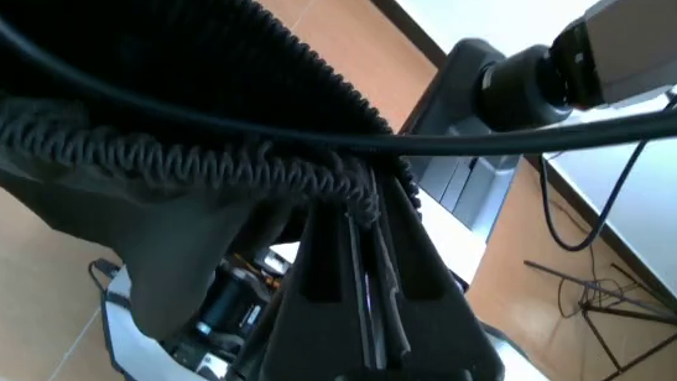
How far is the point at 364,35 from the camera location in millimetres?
1588

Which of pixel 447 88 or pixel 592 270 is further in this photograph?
pixel 592 270

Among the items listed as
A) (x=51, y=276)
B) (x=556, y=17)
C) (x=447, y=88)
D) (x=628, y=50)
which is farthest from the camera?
(x=556, y=17)

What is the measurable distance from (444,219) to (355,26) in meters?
1.33

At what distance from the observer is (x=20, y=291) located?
98.4 centimetres

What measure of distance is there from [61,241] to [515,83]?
1.12m

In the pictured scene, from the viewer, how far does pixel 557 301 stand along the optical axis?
6.975 ft

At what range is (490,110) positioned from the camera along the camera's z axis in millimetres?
435

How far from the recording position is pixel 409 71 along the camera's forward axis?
1.68m

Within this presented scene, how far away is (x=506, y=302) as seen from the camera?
1.94 metres

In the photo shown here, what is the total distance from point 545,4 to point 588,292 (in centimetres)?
164.4

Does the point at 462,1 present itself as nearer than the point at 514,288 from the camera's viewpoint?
Yes

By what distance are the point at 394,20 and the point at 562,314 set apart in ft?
5.61

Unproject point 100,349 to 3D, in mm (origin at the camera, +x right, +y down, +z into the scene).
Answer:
(-634, 425, 1055)

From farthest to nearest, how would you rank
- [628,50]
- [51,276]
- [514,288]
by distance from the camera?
[514,288] → [51,276] → [628,50]

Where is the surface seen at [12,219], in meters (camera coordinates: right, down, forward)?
(-0.819, 0.073, 0.991)

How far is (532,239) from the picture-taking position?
6.768 ft

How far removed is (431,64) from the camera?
1.74 m

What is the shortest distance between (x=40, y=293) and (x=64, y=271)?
7.5 centimetres

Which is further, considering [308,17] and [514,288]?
[514,288]

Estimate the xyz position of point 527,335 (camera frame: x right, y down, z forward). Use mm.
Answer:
(923, 709, 1984)

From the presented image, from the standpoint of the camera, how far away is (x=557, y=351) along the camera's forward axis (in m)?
2.09

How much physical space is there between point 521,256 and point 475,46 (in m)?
1.78
